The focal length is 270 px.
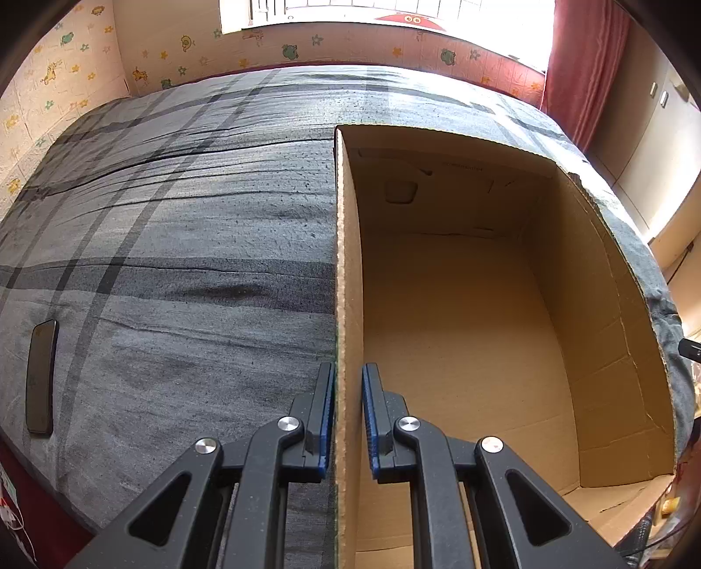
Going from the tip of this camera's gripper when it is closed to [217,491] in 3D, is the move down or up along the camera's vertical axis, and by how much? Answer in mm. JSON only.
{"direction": "down", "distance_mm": 18}

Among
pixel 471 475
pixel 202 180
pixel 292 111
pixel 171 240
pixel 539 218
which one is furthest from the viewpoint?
pixel 292 111

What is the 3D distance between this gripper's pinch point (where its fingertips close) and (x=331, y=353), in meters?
0.071

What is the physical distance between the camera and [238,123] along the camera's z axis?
16.58 inches

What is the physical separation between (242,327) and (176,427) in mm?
100

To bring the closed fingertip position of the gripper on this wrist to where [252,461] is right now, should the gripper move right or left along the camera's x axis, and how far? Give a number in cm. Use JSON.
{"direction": "left", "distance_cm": 2.5}

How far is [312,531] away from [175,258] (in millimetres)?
282

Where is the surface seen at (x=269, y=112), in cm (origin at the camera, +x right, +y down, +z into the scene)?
(-15.9, -39.4, 43.9)

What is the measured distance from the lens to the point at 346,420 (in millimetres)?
79

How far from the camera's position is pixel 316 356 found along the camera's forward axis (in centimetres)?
19.9

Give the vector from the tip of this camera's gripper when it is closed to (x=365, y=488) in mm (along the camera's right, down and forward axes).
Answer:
(13, 91, 20)

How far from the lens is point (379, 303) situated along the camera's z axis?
22.2 centimetres

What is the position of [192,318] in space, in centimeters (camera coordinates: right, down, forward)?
(-13.6, 1.4, 21.1)

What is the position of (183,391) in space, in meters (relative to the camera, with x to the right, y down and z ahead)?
(-0.129, 0.070, 0.178)

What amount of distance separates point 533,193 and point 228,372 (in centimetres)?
33.0

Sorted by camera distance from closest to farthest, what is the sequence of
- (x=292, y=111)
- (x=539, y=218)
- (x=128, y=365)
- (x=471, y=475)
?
(x=471, y=475)
(x=128, y=365)
(x=539, y=218)
(x=292, y=111)

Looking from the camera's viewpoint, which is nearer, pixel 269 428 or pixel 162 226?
pixel 269 428

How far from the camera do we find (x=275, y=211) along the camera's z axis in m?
0.282

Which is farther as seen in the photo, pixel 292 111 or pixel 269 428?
pixel 292 111

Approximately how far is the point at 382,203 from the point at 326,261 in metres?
0.076

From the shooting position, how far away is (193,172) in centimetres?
33.4

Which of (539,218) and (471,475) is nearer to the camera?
(471,475)

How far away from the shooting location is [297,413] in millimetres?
86

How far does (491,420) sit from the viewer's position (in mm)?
172

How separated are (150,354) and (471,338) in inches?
10.96

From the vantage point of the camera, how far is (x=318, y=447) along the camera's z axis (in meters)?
0.073

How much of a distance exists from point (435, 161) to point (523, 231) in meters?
0.144
